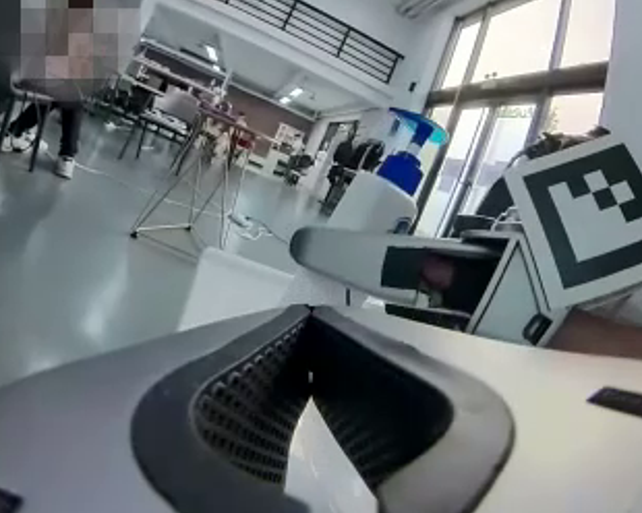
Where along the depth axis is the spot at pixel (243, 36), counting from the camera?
15.3 feet

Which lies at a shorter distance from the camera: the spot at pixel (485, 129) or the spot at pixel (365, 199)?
the spot at pixel (365, 199)

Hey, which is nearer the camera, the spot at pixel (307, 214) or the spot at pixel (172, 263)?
the spot at pixel (172, 263)

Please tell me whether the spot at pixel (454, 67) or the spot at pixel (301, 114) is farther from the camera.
the spot at pixel (301, 114)

